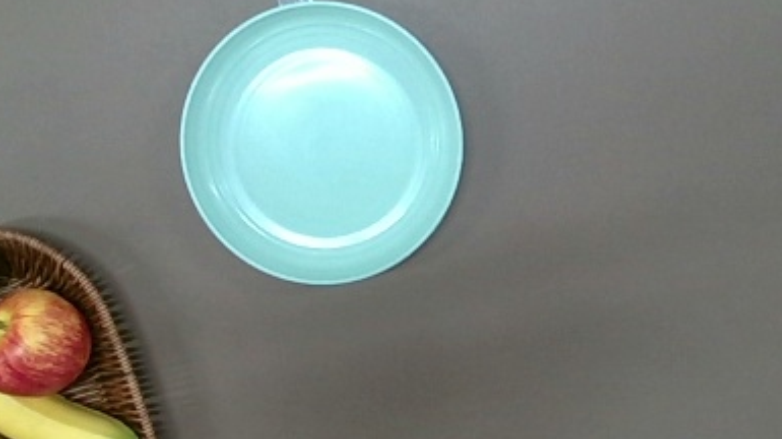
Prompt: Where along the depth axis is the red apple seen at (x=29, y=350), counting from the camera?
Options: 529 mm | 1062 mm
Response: 529 mm

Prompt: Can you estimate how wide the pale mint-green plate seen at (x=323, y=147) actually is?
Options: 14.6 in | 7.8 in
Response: 7.8 in

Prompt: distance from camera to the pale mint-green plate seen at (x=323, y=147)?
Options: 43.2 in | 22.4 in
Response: 22.4 in

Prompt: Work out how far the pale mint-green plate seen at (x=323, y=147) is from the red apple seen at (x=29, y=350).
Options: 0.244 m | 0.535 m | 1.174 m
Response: 0.244 m

